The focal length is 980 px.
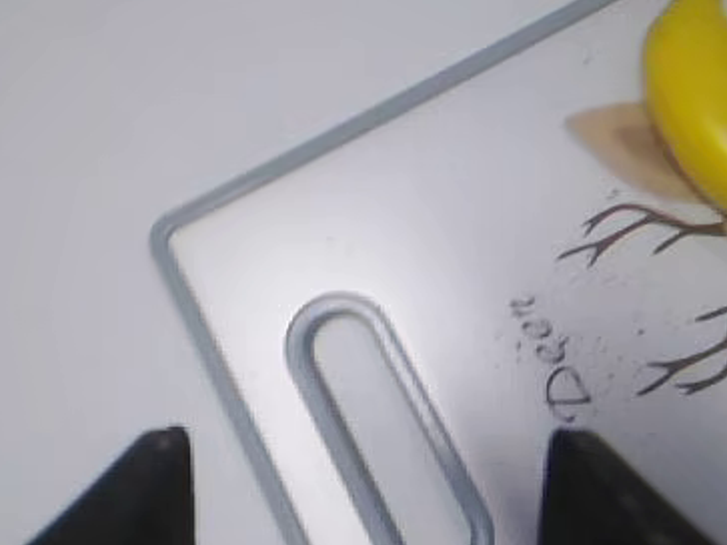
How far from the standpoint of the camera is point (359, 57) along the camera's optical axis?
1.231 ft

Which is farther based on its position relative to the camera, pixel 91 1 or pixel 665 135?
pixel 91 1

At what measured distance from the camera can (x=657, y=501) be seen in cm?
10.0

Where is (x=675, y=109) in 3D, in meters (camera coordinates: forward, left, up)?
(0.324, -0.103, 0.054)

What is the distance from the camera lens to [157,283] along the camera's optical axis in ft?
1.22

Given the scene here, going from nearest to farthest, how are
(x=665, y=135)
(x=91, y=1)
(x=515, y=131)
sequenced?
(x=665, y=135) → (x=515, y=131) → (x=91, y=1)

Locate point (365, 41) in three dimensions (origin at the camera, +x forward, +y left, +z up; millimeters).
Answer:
(376, -1, 89)

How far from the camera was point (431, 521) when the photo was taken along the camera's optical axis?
0.35 metres

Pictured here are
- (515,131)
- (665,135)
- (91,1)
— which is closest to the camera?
(665,135)

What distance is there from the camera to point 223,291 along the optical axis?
0.36 m

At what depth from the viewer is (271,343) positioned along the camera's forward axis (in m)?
0.36

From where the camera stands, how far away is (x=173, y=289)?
0.37 meters

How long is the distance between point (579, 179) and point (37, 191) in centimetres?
20.8

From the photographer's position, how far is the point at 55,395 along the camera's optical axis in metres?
0.37

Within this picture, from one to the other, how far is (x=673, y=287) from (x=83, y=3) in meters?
0.25

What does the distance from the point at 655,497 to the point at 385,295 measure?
257 mm

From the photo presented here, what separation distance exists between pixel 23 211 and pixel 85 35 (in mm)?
75

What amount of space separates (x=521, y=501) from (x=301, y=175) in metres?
0.14

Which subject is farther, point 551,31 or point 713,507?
point 551,31

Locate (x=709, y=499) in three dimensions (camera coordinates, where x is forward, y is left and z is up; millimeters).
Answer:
(333, -115, -75)

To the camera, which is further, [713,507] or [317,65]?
[317,65]

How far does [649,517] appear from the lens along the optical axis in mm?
96

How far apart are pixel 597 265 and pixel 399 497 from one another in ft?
0.35
